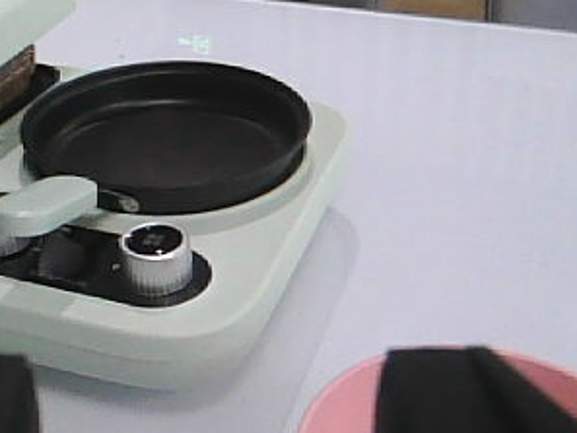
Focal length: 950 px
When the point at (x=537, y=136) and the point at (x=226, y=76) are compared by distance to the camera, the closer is the point at (x=226, y=76).
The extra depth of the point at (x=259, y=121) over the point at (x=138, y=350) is 17.4 cm.
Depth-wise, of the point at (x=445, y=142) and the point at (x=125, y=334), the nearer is the point at (x=125, y=334).
